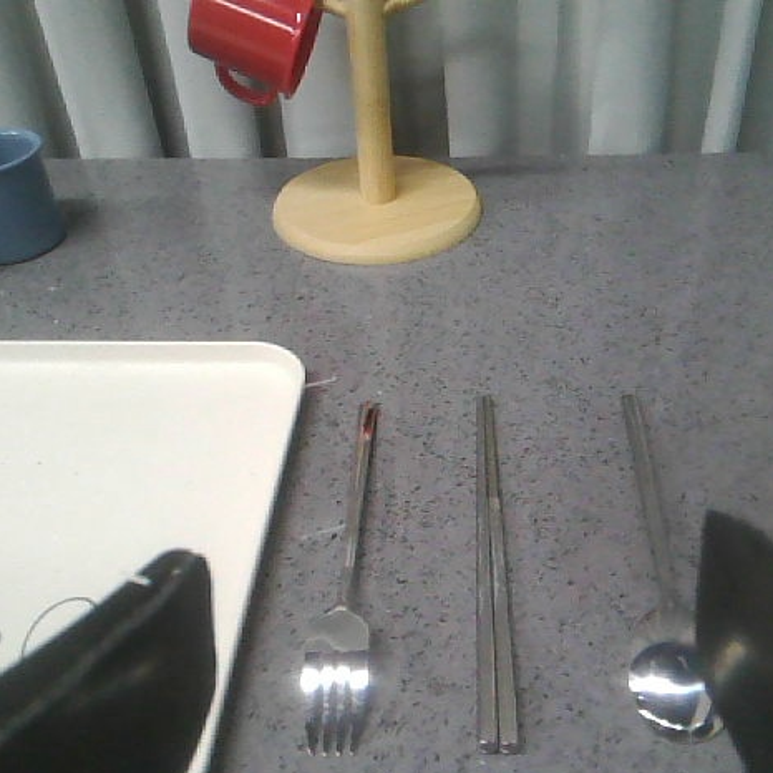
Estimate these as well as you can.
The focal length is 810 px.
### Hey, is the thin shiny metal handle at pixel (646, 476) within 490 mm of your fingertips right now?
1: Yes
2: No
1

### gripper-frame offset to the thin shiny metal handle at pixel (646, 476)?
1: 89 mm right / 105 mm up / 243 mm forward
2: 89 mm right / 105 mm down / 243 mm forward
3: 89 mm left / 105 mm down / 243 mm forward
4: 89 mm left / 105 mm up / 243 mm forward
2

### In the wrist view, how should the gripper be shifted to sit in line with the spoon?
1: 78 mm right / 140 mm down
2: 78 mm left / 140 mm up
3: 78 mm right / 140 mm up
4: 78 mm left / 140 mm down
1

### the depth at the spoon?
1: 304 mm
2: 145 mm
1

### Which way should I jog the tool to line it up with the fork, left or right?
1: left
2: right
1

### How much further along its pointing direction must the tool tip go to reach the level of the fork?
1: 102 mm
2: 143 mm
2

